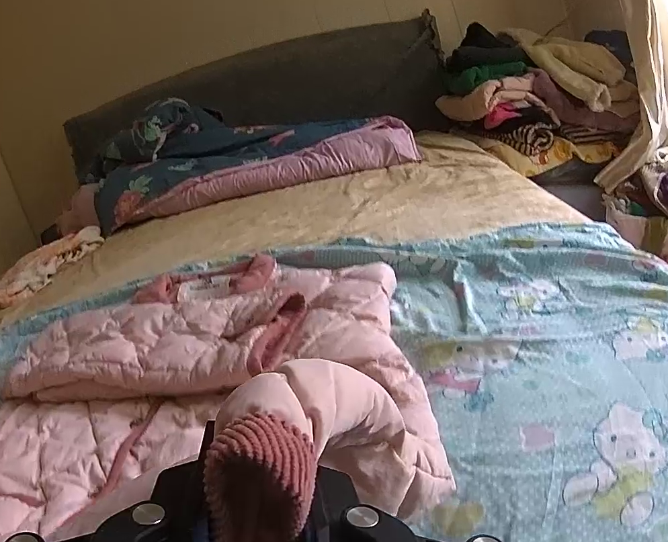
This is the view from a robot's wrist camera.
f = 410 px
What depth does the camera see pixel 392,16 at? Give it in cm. 198.4 cm
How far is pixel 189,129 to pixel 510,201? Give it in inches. 55.4 in
